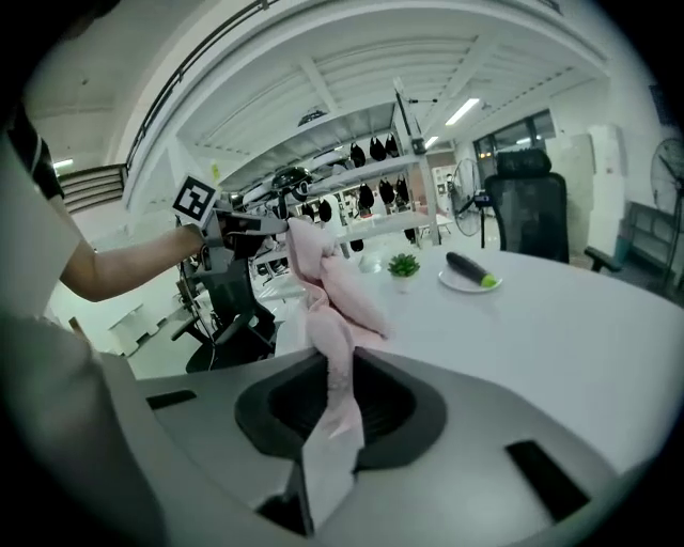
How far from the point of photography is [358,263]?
1.585 meters

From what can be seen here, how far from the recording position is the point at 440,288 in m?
0.327

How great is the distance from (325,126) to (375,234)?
2.817 feet

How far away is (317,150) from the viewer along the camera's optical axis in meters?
1.364

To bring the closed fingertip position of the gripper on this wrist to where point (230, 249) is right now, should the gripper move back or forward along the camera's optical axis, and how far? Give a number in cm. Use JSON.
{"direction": "forward", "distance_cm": 12.4}

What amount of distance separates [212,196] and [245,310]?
0.878 metres

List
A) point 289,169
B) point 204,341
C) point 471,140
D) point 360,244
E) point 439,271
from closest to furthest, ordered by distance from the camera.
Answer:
point 439,271, point 204,341, point 289,169, point 360,244, point 471,140

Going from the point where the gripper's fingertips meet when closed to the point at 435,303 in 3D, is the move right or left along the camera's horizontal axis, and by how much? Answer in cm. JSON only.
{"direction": "right", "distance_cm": 19.2}

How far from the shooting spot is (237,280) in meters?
0.834

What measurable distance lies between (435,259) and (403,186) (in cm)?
125.4

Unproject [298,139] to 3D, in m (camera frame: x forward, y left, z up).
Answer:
(0.983, 0.331, 0.967)

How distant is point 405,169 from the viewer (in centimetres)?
127.4

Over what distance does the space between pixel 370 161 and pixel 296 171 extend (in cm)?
72.6

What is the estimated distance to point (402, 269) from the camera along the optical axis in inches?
13.18

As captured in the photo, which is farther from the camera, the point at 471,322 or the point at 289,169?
the point at 289,169

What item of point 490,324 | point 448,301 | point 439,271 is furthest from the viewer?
point 439,271

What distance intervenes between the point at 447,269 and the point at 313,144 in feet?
4.810

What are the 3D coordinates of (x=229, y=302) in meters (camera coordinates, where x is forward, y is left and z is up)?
(0.882, 0.719, -0.212)

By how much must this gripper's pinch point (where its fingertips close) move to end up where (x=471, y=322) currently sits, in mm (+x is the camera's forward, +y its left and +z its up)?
(114, -222, -36)

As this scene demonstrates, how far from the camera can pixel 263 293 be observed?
169.9 cm

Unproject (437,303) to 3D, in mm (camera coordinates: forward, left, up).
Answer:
(291, -188, -69)

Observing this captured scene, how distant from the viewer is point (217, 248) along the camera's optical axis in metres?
0.208

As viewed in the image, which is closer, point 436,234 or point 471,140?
point 436,234

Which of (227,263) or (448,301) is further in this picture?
(448,301)

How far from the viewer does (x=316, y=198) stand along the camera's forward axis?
1.595 metres

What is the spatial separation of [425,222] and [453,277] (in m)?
0.792

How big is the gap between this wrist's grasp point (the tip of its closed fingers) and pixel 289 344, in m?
0.246
